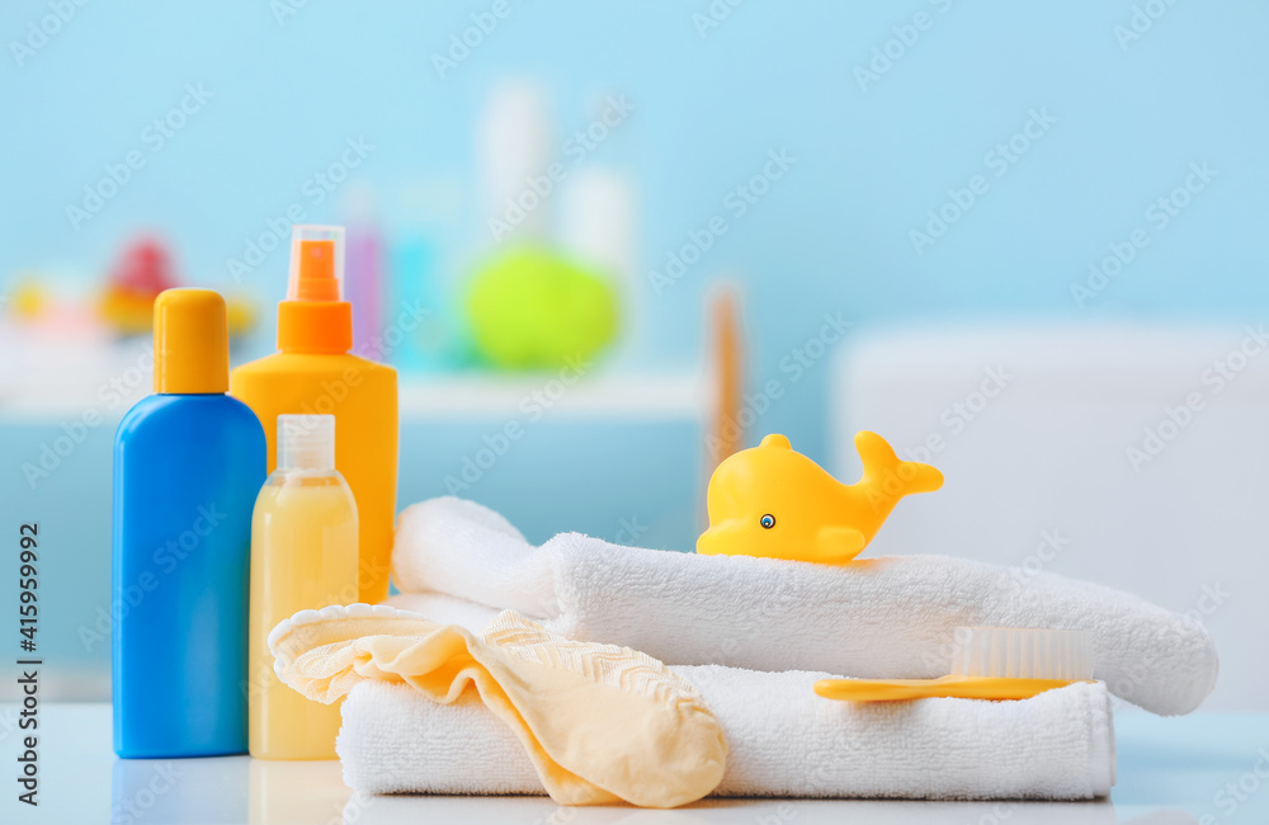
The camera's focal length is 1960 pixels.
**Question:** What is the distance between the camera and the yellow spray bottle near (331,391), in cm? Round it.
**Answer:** About 81 cm.

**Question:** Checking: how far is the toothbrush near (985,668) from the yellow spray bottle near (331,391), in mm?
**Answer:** About 287 mm.

